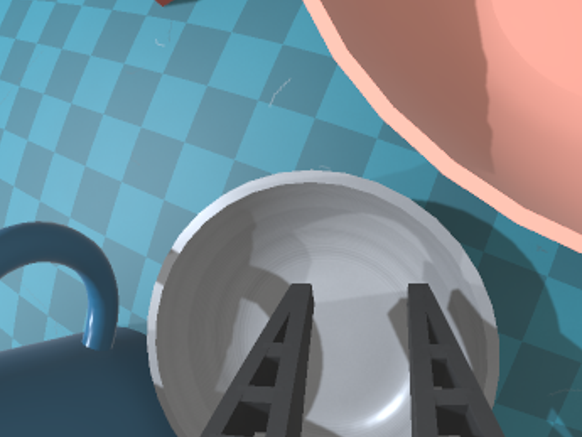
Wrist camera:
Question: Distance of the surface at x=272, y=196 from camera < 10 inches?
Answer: yes

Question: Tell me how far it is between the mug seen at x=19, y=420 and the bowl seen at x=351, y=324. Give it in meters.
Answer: It's about 0.092 meters.

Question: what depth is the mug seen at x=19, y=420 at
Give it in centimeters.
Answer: The mug seen at x=19, y=420 sits about 8.4 centimeters away.

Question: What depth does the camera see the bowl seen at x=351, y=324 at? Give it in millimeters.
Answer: Close to 130 millimeters.

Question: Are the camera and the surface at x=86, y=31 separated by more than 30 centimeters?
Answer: no

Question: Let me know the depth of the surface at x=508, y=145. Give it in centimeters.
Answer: The surface at x=508, y=145 sits about 10.1 centimeters away.

